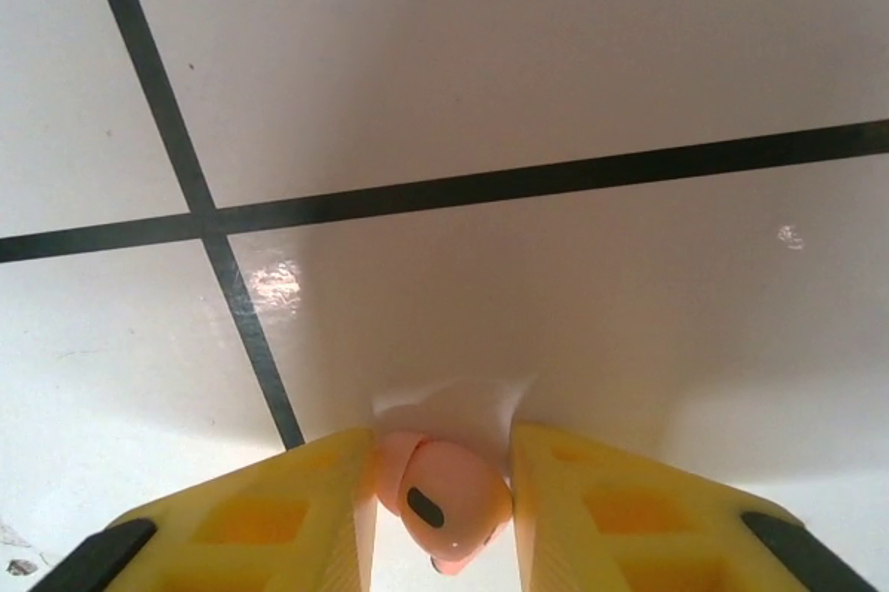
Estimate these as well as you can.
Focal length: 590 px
### gripper axis vs the tile at (60, 143): inside 3 centimetres?
A) No
B) Yes
A

### How far should the end effector advance along its axis to be level with the tile at (60, 143), in centimetres?
0.7 centimetres

### Give me the range from the camera to the pink earbud.
A) 8.8 centimetres
B) 1.9 centimetres
C) 4.1 centimetres
D) 0.9 centimetres
A

### what's the in-plane offset to the pink earbud from the tool tip's line
I need it in centimetres.
right: 0.1 centimetres and down: 0.2 centimetres

